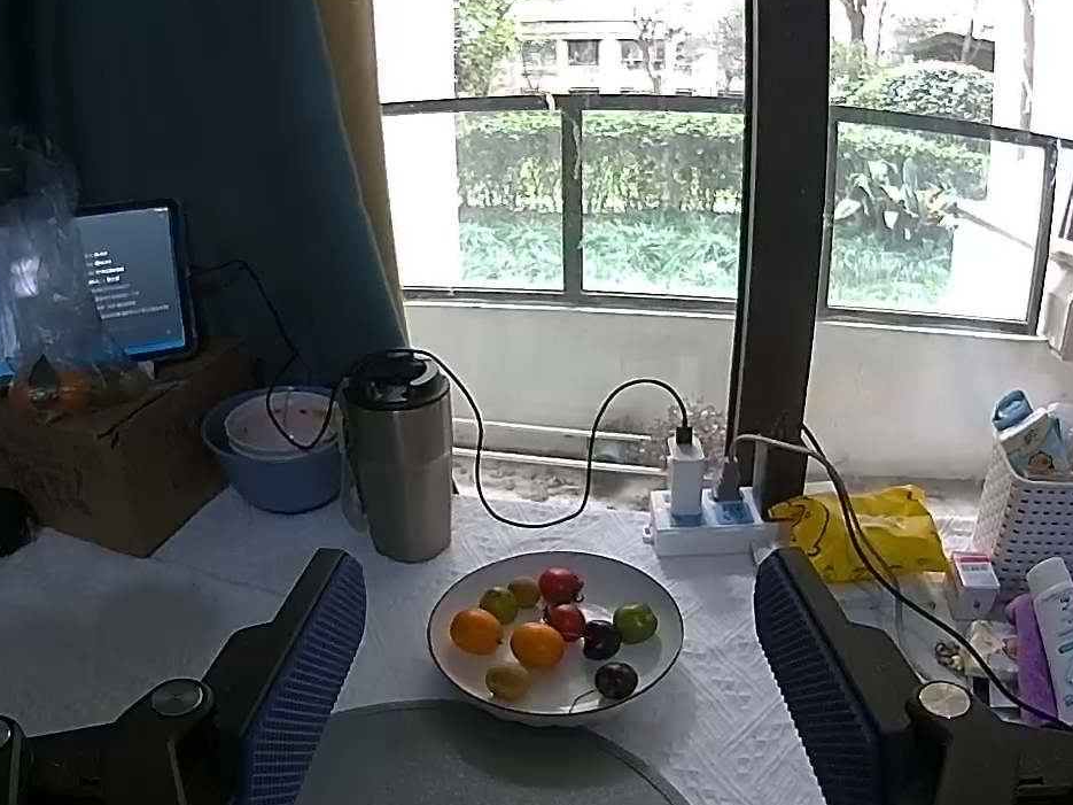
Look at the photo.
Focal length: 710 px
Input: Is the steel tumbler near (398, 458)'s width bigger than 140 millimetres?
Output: No
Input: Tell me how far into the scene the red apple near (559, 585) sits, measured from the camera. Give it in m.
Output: 0.512 metres.
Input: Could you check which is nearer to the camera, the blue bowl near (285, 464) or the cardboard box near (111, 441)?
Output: The cardboard box is closer.
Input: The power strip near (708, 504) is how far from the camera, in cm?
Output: Estimated at 60.9 centimetres.
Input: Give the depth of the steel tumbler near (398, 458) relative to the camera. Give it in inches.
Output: It's roughly 21.2 inches from the lens.
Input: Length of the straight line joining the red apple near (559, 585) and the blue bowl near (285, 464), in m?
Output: It's about 0.262 metres.
